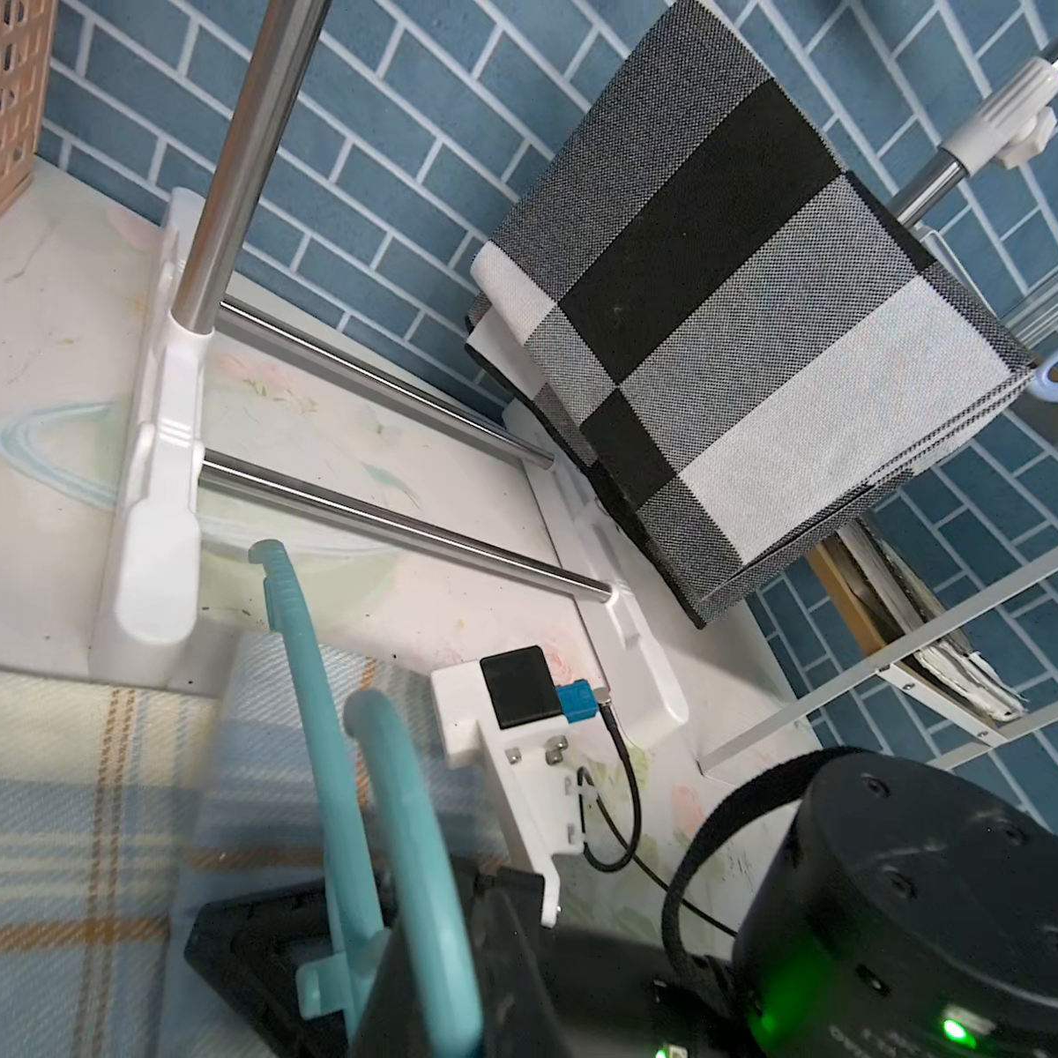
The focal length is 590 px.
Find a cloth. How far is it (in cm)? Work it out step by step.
Position in the image: (741, 343)
Edges: (558, 153), (875, 501)
Apparent size = √((875 - 558)² + (501 - 153)²) = 471 px
True size ≈ 30.9 cm
Depth = focal length · true size / apparent size = 590 · 30.9 / 471 = 38.7 cm
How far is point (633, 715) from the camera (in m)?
0.45
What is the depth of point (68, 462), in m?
0.30
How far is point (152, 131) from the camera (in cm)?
44.9
